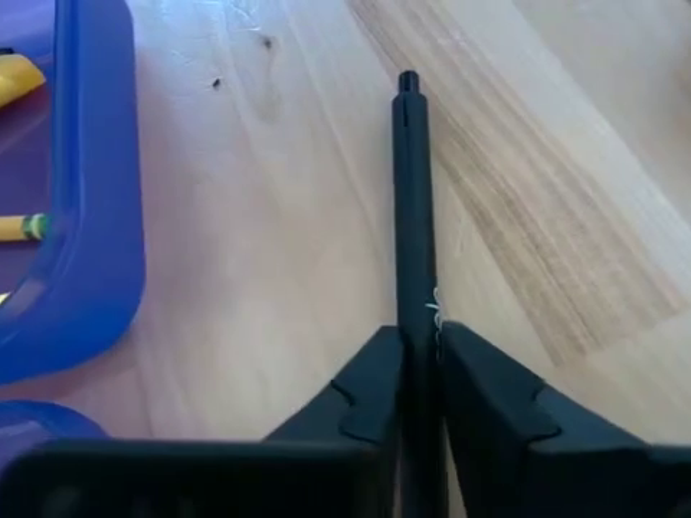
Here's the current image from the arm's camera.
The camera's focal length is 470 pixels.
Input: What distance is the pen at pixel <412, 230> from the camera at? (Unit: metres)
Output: 0.106 metres
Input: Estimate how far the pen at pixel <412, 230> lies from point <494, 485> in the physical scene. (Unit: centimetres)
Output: 5.7 centimetres
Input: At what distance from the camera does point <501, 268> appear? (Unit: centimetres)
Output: 10.4 centimetres
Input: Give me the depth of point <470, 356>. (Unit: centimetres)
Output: 8.2 centimetres
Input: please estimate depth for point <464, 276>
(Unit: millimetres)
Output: 105 millimetres
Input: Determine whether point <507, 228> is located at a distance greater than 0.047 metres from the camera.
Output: yes
